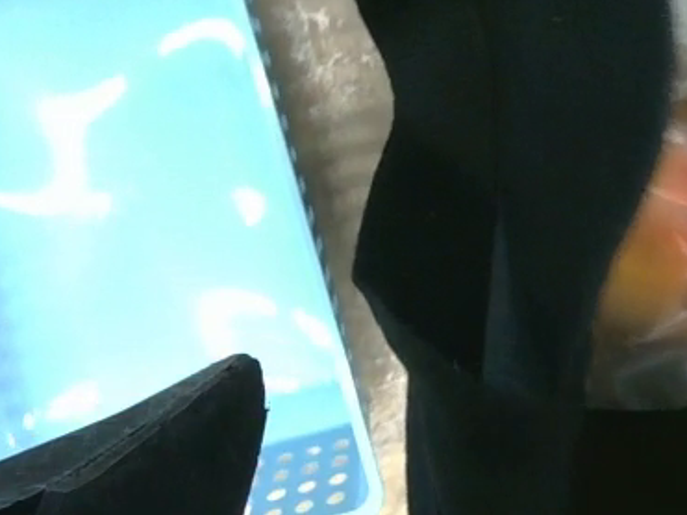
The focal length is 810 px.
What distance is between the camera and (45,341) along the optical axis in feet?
1.461

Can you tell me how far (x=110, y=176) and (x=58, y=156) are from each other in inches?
0.99

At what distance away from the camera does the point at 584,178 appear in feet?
0.395

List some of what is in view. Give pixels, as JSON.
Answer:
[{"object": "black fabric bag", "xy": [528, 97]}]

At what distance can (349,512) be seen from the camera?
0.368 meters

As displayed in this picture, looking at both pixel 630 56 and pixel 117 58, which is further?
pixel 117 58

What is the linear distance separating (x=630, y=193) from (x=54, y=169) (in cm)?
36.0

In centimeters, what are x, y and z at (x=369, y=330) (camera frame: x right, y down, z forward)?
(1.6, 3.8, 43.3)

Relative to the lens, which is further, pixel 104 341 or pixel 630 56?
pixel 104 341

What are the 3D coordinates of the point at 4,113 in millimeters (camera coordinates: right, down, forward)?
(-157, -69, 419)

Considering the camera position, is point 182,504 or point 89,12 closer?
point 182,504

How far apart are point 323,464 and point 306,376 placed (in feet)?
0.161

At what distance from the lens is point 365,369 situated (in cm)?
43.6

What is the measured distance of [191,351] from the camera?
442 millimetres

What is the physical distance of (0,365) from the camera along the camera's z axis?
45.0 centimetres

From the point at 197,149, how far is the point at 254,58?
9.1 centimetres

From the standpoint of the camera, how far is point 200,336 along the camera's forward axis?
0.440 meters

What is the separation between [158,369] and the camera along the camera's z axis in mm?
445
